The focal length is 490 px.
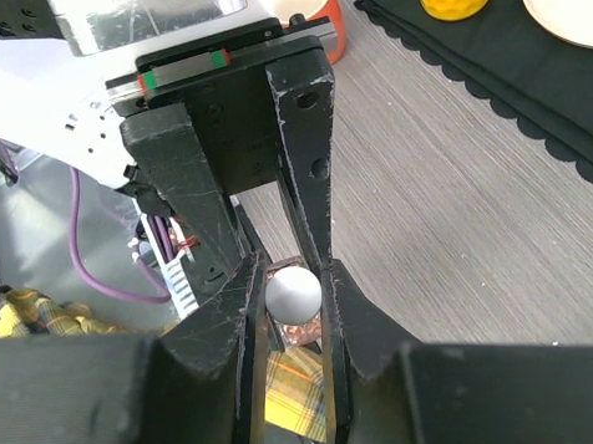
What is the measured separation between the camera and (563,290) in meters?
0.44

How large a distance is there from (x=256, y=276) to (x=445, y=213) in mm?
420

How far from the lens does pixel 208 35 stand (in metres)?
0.16

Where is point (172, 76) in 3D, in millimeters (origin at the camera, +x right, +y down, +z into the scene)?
(-39, -46, 154)

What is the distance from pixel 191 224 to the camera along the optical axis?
7.19 inches

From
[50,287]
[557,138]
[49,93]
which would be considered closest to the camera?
[49,93]

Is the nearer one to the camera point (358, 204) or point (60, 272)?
point (358, 204)

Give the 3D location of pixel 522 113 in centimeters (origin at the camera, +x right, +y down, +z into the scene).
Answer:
(24.1, -11.5, 50.8)

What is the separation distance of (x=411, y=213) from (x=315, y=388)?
0.20m

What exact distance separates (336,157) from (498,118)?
0.601 ft

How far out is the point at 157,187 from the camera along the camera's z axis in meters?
0.17

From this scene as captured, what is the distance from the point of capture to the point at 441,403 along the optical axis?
0.103 ft

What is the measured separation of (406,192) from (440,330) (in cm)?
15.0

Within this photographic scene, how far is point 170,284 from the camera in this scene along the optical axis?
595 millimetres

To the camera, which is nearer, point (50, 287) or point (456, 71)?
point (456, 71)

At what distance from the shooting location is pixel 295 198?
0.625 feet

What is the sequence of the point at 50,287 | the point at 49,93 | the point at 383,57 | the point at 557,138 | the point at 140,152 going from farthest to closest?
the point at 50,287 → the point at 383,57 → the point at 557,138 → the point at 49,93 → the point at 140,152

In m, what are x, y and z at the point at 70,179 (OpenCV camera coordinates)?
(-0.331, -0.062, 0.716)

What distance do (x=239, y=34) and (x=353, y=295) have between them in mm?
98

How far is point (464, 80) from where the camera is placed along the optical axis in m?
0.55

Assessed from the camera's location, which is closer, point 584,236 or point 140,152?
point 140,152

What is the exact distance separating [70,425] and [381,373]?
0.02m

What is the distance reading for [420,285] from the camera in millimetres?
490
